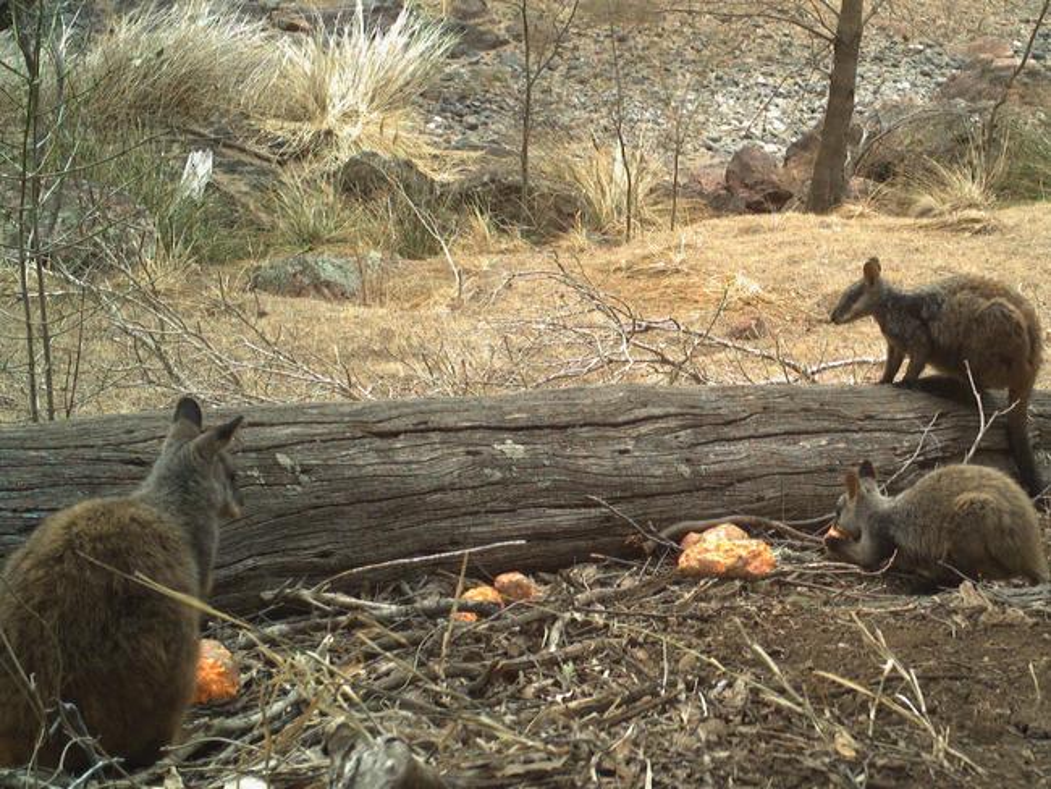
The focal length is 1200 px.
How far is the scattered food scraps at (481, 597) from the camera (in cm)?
480.1
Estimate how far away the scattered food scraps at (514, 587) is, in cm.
492.2
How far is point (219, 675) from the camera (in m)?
4.086
